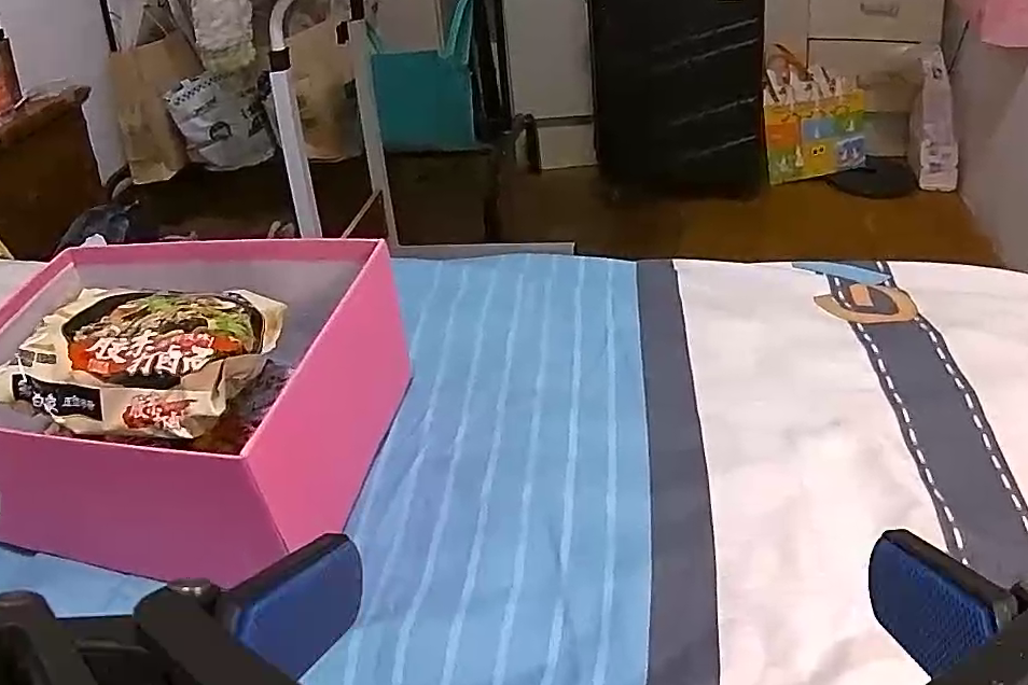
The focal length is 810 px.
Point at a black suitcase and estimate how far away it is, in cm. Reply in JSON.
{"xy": [675, 23], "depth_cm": 147.2}
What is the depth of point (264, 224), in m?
1.609
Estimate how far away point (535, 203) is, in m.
1.742
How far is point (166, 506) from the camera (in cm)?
34.9
